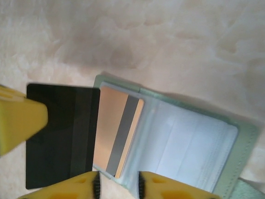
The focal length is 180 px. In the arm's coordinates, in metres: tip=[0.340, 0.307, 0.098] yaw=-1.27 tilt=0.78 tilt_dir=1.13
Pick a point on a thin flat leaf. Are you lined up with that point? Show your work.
Thin flat leaf: at (61, 137)
Going straight down, the gripper lands at: (170, 156)
Offset right in the image ≈ -0.064 m
Offset up in the image ≈ 0.018 m
Image right, in the arm's axes = (cos(yaw), sin(yaw)) = (cos(-1.27), sin(-1.27)) = (0.296, -0.955)
Image up, in the arm's axes = (-sin(yaw), cos(yaw)) = (0.955, 0.296)
Move = offset right × image right + offset up × image up = -0.064 × (0.296, -0.955) + 0.018 × (0.955, 0.296) = (-0.002, 0.066) m
Goal = tip + move = (0.340, 0.307) + (-0.002, 0.066) = (0.338, 0.373) m
Distance to move = √((-0.002)² + 0.066²) = 0.066 m
Lined up (within 0.02 m)? 0.066 ≥ 0.02, so no
